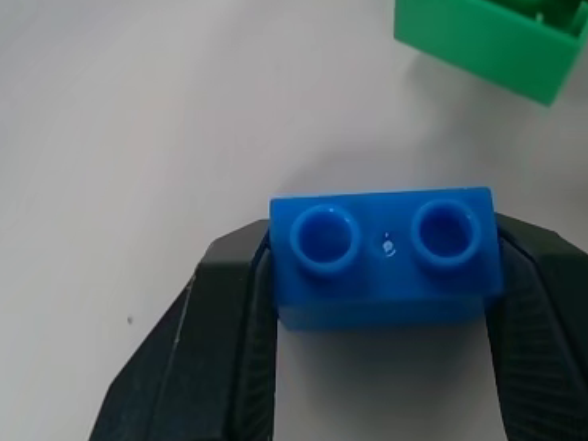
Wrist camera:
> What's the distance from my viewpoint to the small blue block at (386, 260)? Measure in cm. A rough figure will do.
9 cm
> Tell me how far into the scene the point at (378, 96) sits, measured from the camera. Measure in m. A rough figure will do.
0.12 m
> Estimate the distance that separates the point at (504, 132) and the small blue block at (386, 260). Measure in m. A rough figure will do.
0.04 m
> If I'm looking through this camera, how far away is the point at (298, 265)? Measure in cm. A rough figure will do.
9 cm
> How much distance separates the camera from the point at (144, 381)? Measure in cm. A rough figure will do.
7 cm
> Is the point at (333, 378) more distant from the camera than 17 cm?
No
